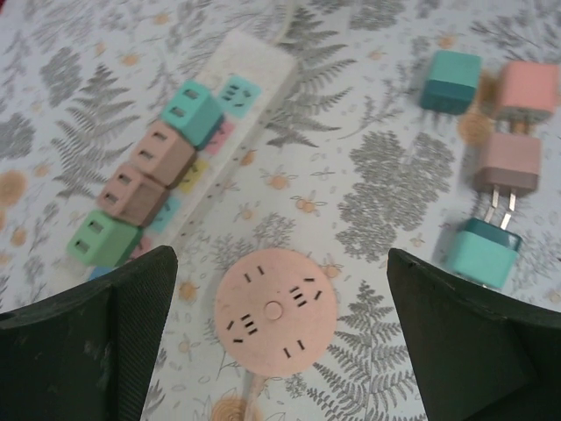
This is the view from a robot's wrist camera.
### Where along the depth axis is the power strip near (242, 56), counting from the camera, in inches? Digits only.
12.7

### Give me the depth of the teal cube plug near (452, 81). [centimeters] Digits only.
28.9

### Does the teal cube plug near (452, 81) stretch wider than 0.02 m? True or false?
True

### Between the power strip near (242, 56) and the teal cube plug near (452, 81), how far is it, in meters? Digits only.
0.189

